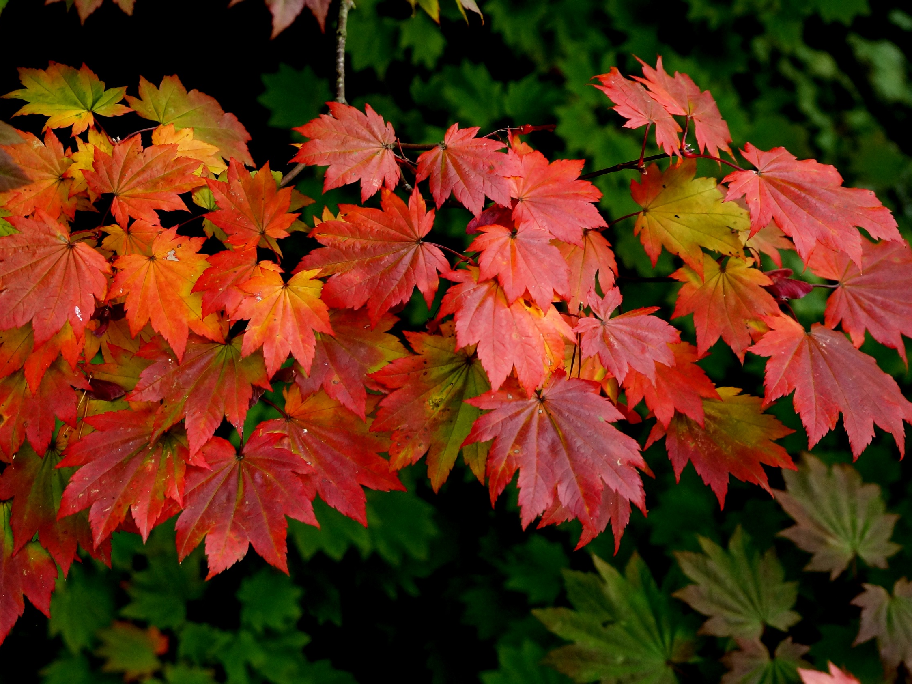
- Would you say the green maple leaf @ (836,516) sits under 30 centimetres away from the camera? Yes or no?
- No
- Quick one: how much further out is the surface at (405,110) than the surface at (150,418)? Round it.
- Looks like 36 centimetres.
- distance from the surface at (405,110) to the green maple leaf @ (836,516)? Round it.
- Just about 44 centimetres.
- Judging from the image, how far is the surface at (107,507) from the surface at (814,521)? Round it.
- Best guess: 48 centimetres.
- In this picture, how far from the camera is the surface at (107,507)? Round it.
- Its depth is about 33 centimetres.
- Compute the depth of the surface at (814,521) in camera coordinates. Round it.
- Depth: 58 centimetres.
